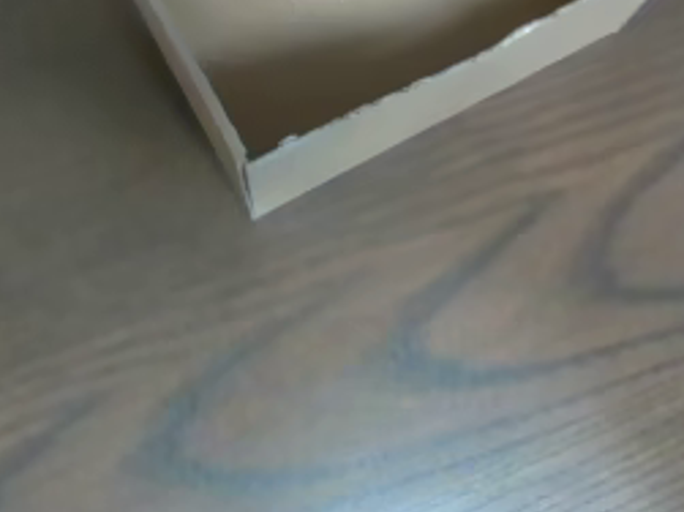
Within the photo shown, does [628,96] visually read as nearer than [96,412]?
No

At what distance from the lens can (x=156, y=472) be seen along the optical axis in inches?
14.71

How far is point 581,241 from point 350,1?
0.152m

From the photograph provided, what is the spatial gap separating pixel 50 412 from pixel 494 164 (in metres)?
0.223

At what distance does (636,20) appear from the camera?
1.367 ft

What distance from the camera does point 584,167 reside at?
1.328 ft

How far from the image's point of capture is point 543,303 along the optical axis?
39.4cm

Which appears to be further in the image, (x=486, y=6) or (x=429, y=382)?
(x=486, y=6)

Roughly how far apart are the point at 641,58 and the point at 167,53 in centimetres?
21.7

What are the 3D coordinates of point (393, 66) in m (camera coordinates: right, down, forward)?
(0.024, -0.086, 0.407)

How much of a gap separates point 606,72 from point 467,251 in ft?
0.355

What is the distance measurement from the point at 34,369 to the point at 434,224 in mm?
185

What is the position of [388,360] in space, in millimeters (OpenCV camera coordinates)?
(20, 46, 386)

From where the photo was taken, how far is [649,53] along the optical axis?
1.362ft

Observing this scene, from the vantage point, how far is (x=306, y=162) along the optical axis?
333mm

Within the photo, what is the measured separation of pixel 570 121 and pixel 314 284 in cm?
14.0

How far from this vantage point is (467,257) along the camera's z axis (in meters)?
0.395

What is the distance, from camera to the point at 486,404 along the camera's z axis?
38.6cm

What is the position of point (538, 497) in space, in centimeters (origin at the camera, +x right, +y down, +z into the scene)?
(8.6, 10.5, 38.1)

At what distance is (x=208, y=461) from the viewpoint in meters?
0.376
